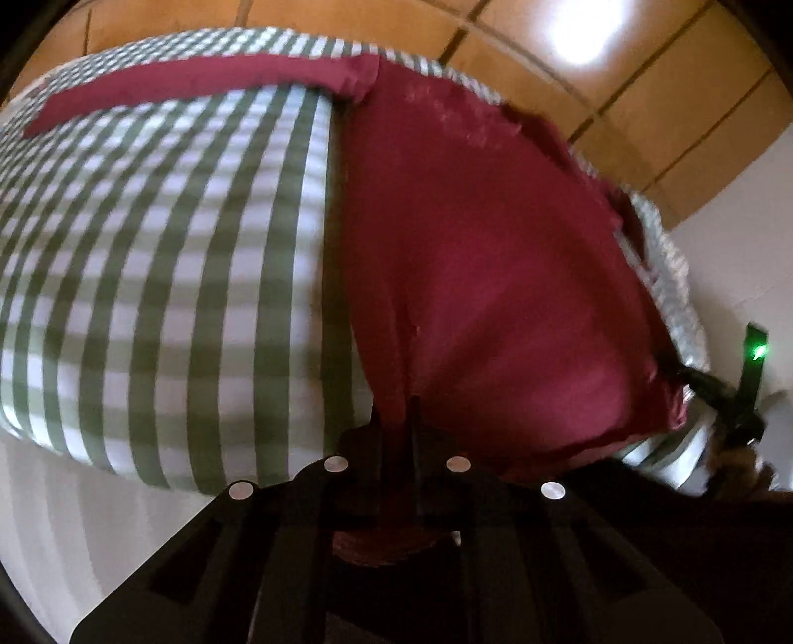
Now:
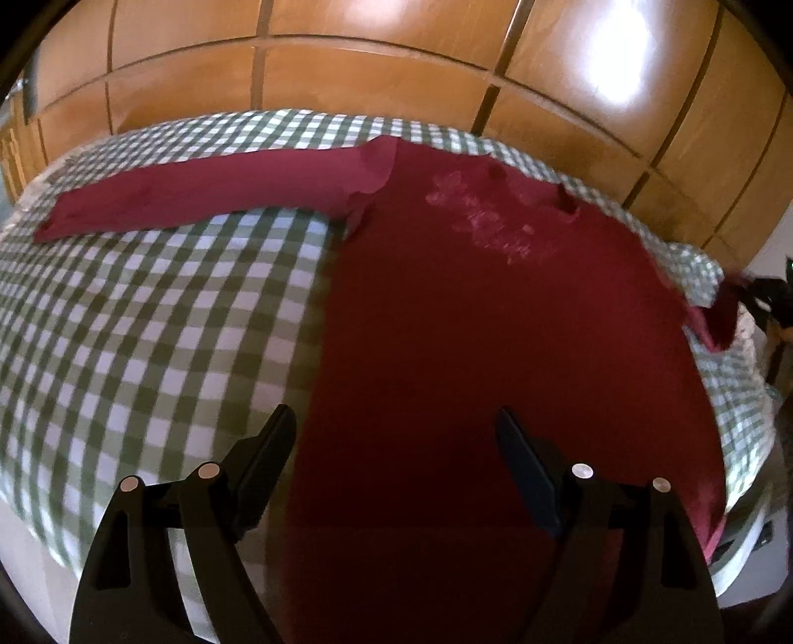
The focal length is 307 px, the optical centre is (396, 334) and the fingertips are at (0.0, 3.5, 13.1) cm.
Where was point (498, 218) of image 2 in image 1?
[460, 119]
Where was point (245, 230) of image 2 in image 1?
[262, 102]
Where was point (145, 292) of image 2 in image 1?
[171, 139]
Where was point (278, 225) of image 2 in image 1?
[291, 101]
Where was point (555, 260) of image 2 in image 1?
[504, 153]
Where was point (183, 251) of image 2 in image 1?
[206, 114]
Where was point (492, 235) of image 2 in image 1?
[456, 129]
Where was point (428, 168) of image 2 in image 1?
[404, 79]
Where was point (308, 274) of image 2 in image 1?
[324, 130]
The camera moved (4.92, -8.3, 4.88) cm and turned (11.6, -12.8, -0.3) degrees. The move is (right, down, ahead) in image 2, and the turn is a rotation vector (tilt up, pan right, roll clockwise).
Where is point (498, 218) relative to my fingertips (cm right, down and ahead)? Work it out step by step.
Same point in image 1: (460, 119)
Lens distortion: too large to triangulate
Depth by eye: about 26.7 cm
Right of the camera: about 9.8 cm
Down from the camera: about -11.1 cm
Offset = (right, down, depth) - fingertips = (9.8, -11.1, 26.7) - (0.0, 3.5, 13.1) = (9.8, -14.6, 13.6) cm
If I closed now, would that point be between the fingertips? no
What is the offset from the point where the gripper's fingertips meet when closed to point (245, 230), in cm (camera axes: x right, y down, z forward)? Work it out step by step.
Same point in image 1: (262, 102)
Lens distortion: too large to triangulate
Depth by eye: about 21.3 cm
Right of the camera: about -12.0 cm
Down from the camera: about -8.3 cm
Offset = (right, down, depth) - fingertips = (-12.0, -8.3, 21.3) - (0.0, 3.5, 13.1) = (-12.0, -11.8, 8.2) cm
If I closed now, would that point be between the fingertips? no
